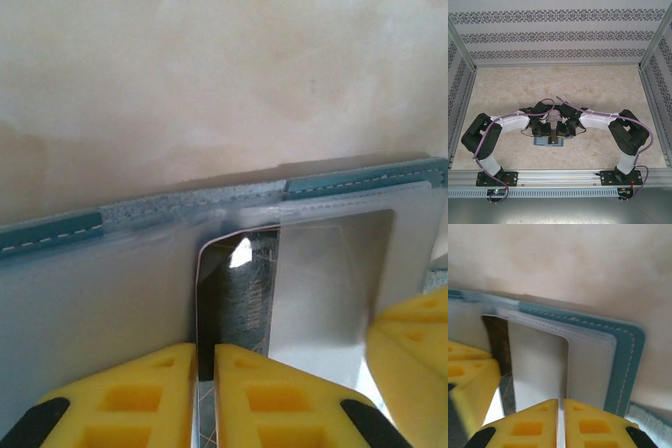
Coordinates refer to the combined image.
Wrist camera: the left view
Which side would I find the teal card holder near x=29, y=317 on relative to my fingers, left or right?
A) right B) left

B

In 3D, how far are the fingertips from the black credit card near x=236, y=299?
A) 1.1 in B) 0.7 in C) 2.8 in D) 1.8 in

B

